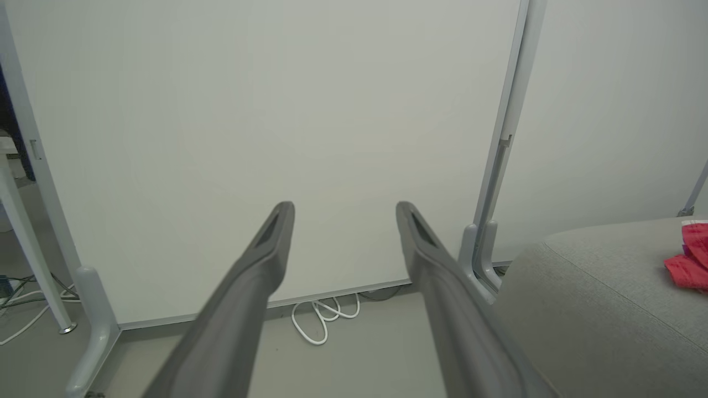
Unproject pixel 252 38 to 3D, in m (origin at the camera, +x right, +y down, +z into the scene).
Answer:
(-0.181, -0.274, 0.484)

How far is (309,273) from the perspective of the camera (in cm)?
69.6

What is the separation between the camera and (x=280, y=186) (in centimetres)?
59.4

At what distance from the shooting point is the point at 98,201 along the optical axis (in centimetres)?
50.7

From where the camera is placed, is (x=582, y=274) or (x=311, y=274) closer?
(x=582, y=274)

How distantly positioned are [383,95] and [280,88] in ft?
0.70

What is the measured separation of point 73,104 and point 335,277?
64.2 centimetres

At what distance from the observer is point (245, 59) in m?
0.49

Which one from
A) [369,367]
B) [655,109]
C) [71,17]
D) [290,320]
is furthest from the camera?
[655,109]

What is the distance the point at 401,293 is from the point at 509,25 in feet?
2.54

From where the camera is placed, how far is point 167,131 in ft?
1.63

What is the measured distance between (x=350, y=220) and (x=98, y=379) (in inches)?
26.07

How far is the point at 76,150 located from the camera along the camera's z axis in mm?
468

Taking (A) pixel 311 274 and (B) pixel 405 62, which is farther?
(A) pixel 311 274

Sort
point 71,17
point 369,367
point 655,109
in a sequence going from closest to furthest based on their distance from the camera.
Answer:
1. point 71,17
2. point 369,367
3. point 655,109

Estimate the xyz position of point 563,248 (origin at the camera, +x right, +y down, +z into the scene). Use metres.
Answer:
(0.399, 0.110, 0.504)

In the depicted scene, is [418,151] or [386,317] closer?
[418,151]

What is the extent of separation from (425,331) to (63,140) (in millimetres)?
886

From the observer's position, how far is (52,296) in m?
0.64

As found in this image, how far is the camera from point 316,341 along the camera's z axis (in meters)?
0.68

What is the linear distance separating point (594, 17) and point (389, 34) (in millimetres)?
573

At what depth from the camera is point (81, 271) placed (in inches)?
21.15

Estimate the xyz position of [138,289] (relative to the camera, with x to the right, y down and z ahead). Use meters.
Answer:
(-0.479, 0.222, 0.589)
